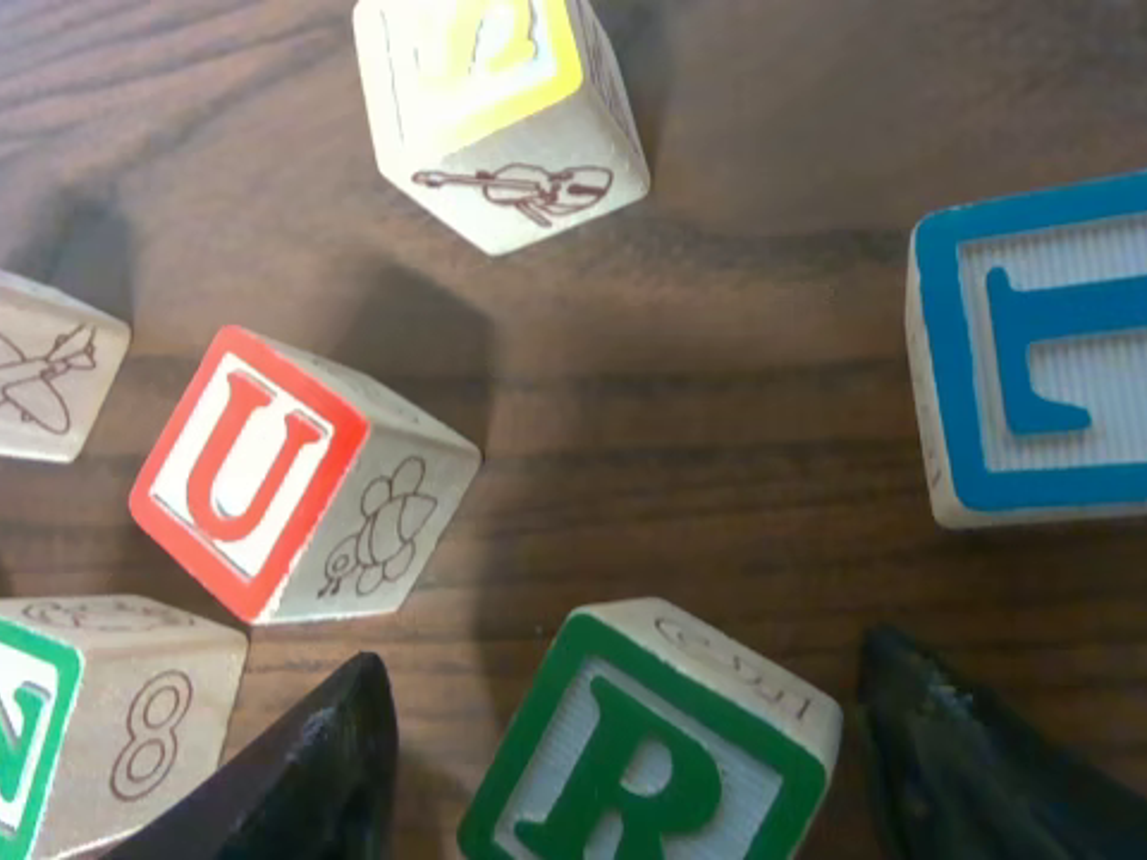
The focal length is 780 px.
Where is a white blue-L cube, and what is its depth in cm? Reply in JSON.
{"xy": [1121, 381], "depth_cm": 6.9}
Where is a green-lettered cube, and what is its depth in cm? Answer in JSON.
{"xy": [670, 741], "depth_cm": 7.6}
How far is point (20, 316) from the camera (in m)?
0.136
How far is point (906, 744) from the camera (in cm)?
8.2
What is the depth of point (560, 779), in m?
0.079
